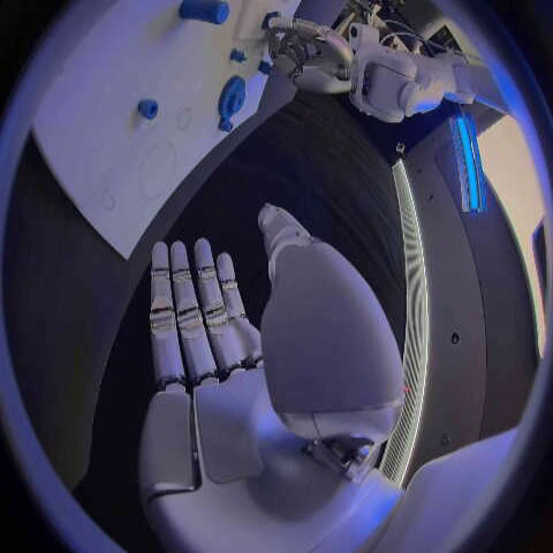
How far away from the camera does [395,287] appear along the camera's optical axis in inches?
40.44

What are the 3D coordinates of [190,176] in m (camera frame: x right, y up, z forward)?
(-0.156, 0.153, 0.252)

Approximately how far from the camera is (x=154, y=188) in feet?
0.522

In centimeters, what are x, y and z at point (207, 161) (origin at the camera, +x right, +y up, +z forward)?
(-13.6, 19.5, 28.2)

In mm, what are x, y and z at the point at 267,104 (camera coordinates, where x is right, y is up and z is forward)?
(-12, 416, 360)

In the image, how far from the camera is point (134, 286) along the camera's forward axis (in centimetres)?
21.8

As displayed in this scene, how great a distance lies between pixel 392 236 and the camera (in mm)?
1161

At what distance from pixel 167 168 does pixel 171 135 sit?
0.134 ft

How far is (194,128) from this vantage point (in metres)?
0.166

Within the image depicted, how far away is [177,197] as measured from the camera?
25.0 centimetres

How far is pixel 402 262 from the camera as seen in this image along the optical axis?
3.825 feet

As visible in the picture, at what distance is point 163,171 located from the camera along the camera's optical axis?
0.158 metres

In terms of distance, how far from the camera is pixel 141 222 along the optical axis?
0.162 m
